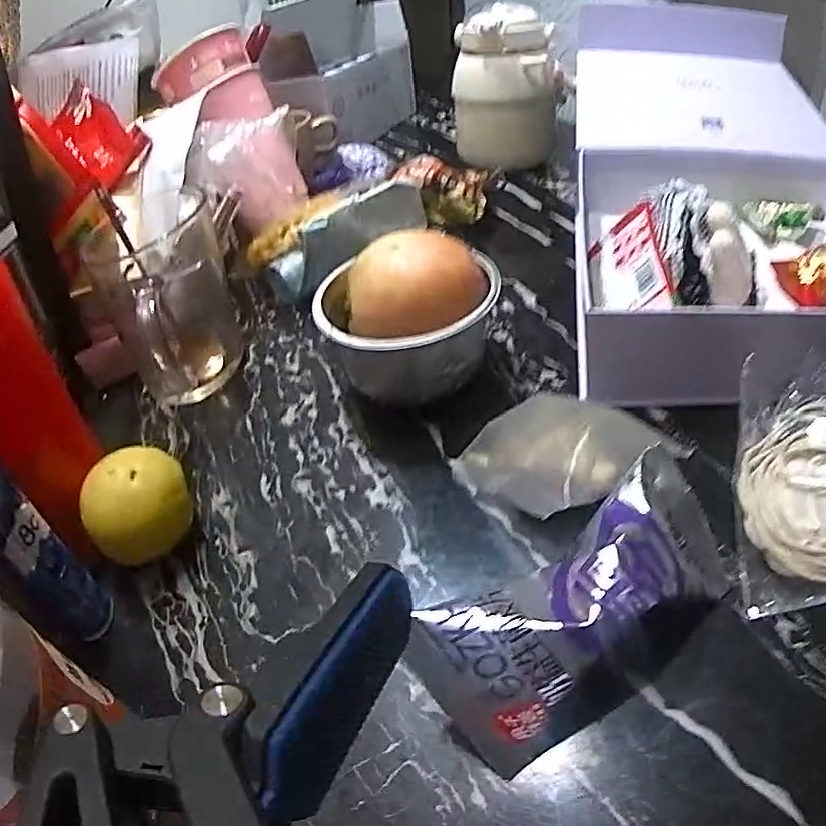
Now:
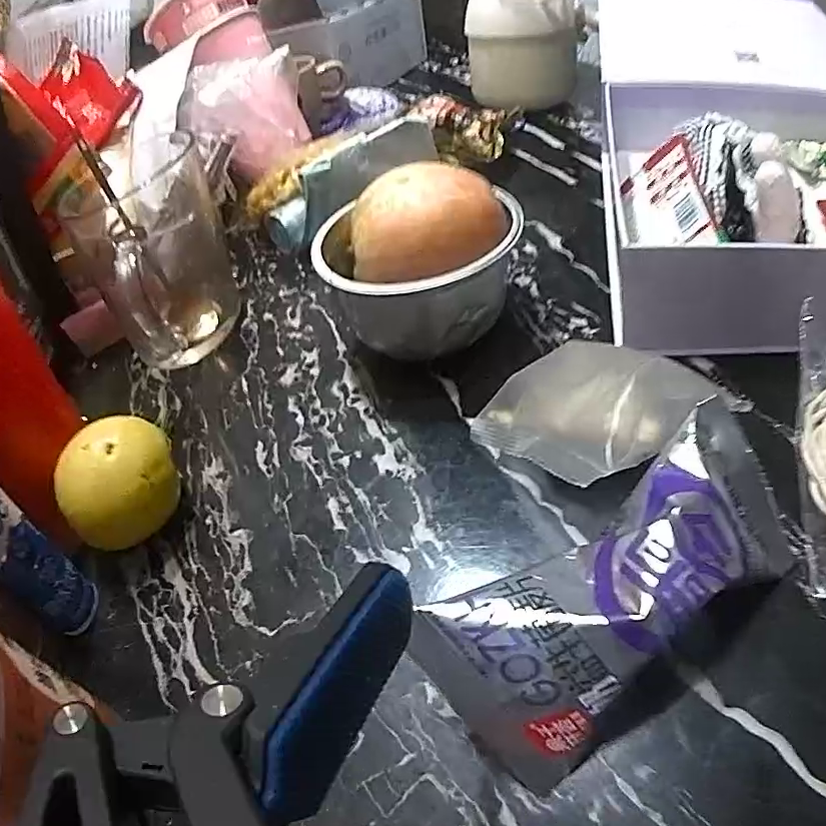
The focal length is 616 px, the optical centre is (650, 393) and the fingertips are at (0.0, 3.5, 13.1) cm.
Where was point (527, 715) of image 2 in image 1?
[495, 706]
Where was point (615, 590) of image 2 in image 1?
[569, 602]
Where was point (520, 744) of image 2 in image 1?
[488, 733]
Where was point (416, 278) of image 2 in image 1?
[404, 336]
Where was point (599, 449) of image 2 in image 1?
[558, 487]
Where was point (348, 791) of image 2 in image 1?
[341, 775]
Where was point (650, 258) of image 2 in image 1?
[610, 322]
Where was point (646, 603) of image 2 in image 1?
[593, 612]
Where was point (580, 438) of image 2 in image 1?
[543, 477]
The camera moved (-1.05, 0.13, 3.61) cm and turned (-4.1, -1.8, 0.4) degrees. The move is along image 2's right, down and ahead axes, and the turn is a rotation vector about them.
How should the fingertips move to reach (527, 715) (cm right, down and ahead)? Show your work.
In image 1: (495, 706)
Lens distortion: too large to triangulate
Depth ≈ 15.0 cm
Right of the camera ≈ -3.4 cm
Down from the camera ≈ 8.8 cm
Offset = (right, down, depth) − fingertips = (-3.4, 8.8, 15.0) − (0.0, 3.5, 13.1) = (-3.4, 5.3, 1.9) cm
Between the fingers? no
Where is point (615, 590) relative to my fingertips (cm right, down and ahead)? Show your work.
In image 1: (569, 602)
Lens distortion: too large to triangulate
Depth ≈ 15.6 cm
Right of the camera ≈ -0.9 cm
Down from the camera ≈ 5.2 cm
Offset = (right, down, depth) − fingertips = (-0.9, 5.2, 15.6) − (0.0, 3.5, 13.1) = (-0.9, 1.7, 2.5) cm
Between the fingers? no
